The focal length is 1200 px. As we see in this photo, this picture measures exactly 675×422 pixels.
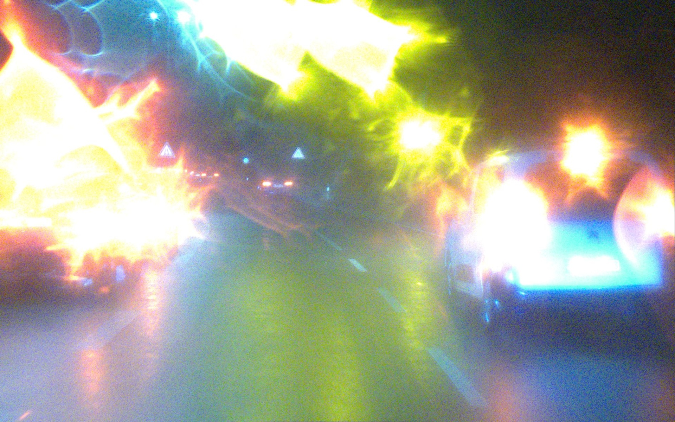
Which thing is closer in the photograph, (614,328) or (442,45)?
(614,328)

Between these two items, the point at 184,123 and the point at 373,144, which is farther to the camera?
the point at 373,144

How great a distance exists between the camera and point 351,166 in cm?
7743

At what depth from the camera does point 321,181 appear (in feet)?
254

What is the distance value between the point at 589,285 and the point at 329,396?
3324mm

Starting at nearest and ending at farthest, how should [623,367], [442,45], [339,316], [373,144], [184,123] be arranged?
[623,367], [339,316], [442,45], [184,123], [373,144]

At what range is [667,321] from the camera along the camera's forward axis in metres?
11.0

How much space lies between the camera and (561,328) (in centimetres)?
1091

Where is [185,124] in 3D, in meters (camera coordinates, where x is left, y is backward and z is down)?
(7.28, -58.37, -3.97)

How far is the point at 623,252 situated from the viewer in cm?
1093

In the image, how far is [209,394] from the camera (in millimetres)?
8650

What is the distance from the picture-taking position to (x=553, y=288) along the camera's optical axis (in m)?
10.9

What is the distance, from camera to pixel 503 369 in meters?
10.8

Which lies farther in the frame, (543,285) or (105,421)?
(543,285)

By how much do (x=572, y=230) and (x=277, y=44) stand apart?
2886 cm

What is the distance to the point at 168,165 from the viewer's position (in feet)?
191

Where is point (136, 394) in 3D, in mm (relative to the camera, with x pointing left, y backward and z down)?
(1391, -8448, 1308)

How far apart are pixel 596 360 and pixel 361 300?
17.5 feet

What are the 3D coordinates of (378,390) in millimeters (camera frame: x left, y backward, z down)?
(-322, -8999, 1366)

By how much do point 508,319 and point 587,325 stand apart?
0.73m

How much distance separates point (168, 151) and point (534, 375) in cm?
4865

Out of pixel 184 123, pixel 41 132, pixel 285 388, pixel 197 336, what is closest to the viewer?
pixel 285 388

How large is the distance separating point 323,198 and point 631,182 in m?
66.5
